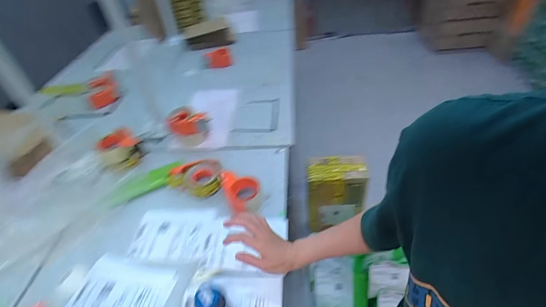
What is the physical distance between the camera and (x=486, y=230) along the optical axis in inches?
8.02

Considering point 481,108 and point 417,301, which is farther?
point 417,301

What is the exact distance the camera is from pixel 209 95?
1.323 metres

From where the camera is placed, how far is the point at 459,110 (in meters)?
0.225

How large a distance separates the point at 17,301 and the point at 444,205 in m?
0.893

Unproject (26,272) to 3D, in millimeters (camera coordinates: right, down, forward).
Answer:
(-576, 279, 692)

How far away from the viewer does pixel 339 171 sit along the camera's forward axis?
1253mm

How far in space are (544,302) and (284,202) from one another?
67.4 cm

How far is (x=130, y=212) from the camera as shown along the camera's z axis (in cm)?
84.5

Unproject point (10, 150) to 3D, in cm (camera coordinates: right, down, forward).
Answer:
(-77.7, -0.8, 87.6)

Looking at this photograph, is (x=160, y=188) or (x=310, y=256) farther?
(x=160, y=188)

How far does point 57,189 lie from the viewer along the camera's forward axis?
922mm

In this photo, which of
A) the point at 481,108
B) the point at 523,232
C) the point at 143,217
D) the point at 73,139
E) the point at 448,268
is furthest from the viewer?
the point at 73,139

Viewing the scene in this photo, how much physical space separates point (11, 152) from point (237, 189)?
0.691 metres

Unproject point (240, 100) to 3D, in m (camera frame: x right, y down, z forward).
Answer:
(-0.129, -0.211, 1.182)

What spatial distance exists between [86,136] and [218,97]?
0.502m

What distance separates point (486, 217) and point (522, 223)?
0.065 ft

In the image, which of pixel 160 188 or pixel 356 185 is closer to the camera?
pixel 160 188

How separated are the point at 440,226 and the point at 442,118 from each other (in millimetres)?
85

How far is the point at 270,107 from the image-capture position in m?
1.211

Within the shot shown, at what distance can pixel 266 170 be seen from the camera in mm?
1011

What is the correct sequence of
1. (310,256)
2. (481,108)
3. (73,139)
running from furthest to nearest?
(73,139) > (310,256) > (481,108)

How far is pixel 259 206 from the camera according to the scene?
80.8cm
